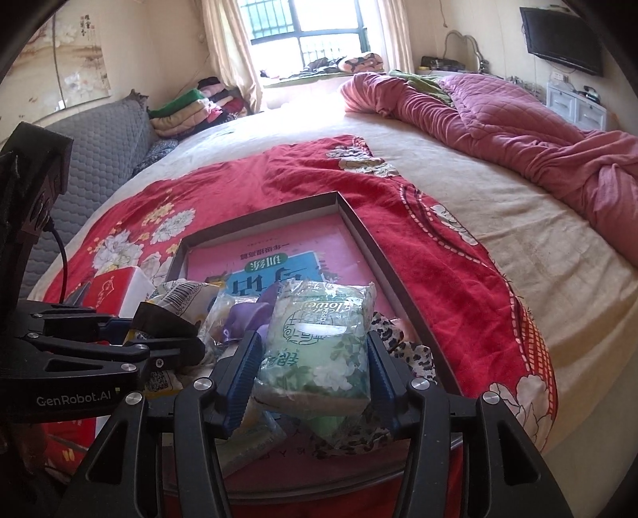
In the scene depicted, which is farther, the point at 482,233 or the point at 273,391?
the point at 482,233

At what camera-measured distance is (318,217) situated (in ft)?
1.048

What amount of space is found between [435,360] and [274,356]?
111 mm

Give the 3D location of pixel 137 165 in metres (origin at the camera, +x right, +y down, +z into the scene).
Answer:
(-1.096, -0.664, 1.126)

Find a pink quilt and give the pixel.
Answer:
(518, 120)

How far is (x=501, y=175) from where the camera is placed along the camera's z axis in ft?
1.170

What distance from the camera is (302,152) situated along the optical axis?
0.545 metres

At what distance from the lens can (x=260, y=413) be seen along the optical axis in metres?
0.128

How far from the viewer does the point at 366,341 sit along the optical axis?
0.106 m

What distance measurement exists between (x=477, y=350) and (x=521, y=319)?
2.12 inches

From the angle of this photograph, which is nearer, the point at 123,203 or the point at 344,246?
the point at 344,246

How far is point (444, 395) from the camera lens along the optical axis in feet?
0.214

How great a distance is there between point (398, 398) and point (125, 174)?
1.596 metres

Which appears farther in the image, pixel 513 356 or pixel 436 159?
pixel 436 159

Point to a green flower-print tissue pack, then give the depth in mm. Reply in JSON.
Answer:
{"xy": [315, 350], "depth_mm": 101}

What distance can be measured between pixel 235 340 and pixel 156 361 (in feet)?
0.163

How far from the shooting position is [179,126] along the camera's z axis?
1.431m

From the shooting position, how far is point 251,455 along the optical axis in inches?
4.77

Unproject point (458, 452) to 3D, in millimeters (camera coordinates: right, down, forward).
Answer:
(92, 114, 105)
